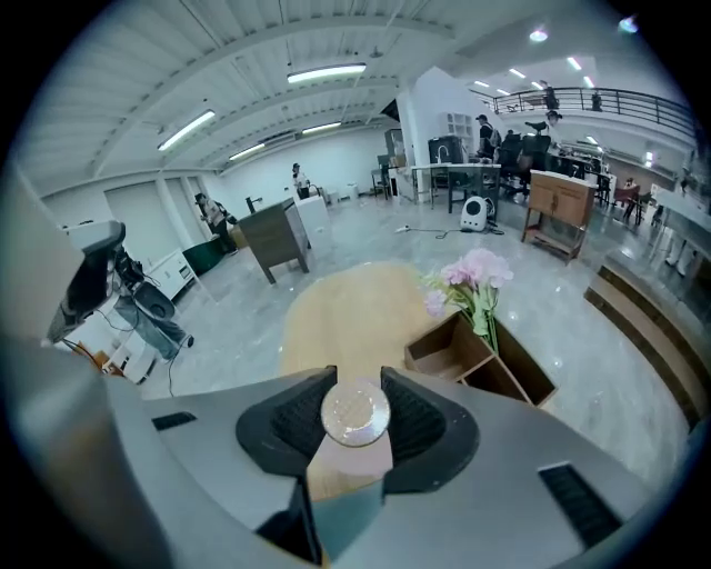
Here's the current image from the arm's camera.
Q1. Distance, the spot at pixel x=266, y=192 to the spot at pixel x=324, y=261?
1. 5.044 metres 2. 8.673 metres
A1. 1.

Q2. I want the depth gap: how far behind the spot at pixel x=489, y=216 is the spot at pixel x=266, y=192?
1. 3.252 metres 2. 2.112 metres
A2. 1.

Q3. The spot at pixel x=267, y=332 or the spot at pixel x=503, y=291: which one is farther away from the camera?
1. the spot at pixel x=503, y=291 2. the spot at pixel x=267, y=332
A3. 2.

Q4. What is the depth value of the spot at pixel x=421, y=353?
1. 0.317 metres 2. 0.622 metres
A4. 1.

